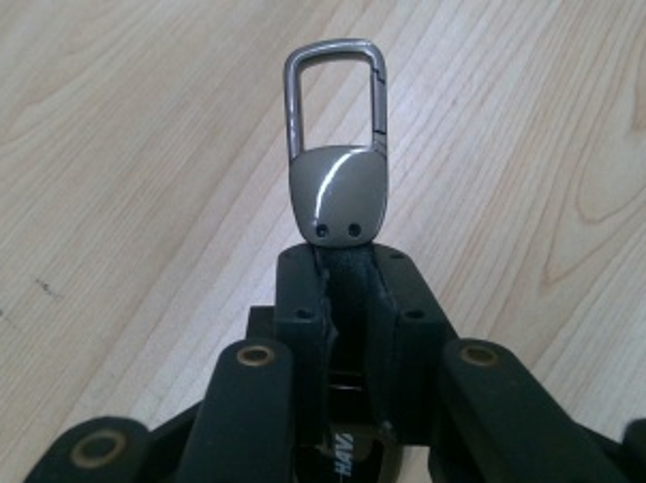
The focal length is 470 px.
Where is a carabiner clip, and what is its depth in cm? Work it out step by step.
Location: (336, 161)
Opposite edges: (334, 39), (338, 246)
Span in pixels = √((338 - 334)² + (246 - 39)²) = 207 px
Real span ≈ 4.9 cm
Distance = focal length · real span / span in pixels = 470 · 4.9 / 207 = 11.1 cm
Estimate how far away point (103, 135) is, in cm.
20.9
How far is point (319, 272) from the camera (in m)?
0.108
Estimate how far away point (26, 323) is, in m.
0.199
